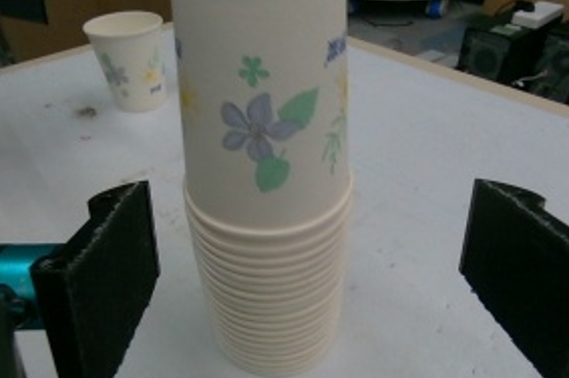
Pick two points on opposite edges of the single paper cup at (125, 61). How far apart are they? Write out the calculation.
True span ≈ 6.1 cm
Edge pixels: (99, 63), (163, 59)
Span in pixels = √((163 - 99)² + (63 - 59)²) = 64 px
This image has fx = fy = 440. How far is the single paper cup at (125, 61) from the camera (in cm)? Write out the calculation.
Depth = focal length · true span / span in pixels = 440 · 6.1 / 64 = 41.9 cm
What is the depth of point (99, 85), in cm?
50.5
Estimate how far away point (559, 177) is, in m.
0.346
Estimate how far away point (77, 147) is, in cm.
40.2
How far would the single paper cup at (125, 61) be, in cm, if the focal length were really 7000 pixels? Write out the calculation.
Depth = focal length · true span / span in pixels = 7000 · 6.1 / 64 = 667.2 cm
